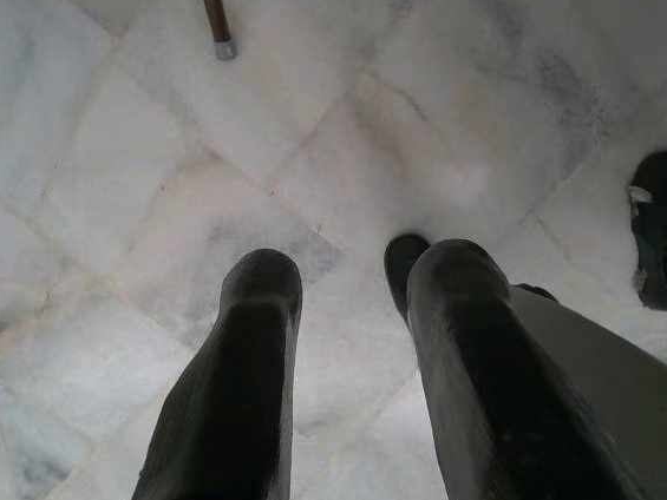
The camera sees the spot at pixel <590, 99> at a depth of 57 centimeters.
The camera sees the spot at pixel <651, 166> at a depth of 57 centimeters.
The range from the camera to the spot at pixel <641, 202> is 58 centimeters.
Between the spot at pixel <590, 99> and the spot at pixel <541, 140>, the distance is 7 centimeters.
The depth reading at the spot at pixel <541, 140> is 58 centimeters.
